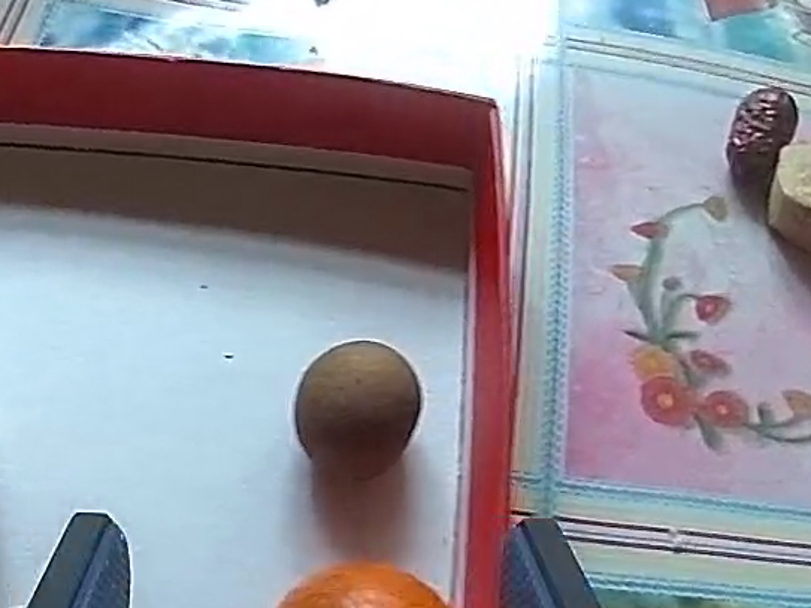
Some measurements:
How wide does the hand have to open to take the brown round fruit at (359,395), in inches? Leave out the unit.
0.9
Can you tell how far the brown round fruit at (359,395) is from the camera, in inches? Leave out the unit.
6.5
